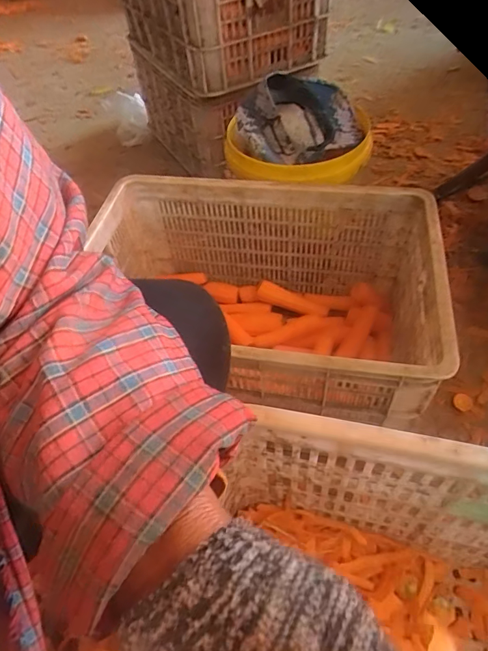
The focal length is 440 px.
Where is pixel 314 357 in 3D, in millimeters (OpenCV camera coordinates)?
(79, 36, 489)

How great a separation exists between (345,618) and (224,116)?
0.939 m

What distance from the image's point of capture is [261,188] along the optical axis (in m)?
0.669

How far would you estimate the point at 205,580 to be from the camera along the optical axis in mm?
151

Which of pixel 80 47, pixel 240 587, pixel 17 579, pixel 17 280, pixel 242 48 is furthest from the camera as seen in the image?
pixel 80 47

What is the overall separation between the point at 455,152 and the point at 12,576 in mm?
1158

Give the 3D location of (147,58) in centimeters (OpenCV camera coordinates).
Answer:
(-22.0, -60.6, 99.5)

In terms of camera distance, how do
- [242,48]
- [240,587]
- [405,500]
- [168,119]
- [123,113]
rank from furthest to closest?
[123,113], [168,119], [242,48], [405,500], [240,587]

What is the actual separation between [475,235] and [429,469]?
0.701 metres

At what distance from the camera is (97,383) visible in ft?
0.642

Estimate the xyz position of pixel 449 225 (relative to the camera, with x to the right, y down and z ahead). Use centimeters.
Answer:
(43.7, -21.2, 92.8)

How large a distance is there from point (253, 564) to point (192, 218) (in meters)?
0.663

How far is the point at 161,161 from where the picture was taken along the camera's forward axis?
3.824 feet

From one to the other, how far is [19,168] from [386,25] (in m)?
1.423

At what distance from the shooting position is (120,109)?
4.071 ft

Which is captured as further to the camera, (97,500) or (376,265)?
(376,265)

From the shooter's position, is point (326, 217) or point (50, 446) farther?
point (326, 217)

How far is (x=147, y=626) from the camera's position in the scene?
15.5 cm

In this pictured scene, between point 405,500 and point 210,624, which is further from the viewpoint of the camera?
point 405,500

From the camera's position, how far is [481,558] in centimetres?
53.6

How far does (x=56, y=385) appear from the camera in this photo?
188mm

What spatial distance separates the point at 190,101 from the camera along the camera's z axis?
0.891 meters
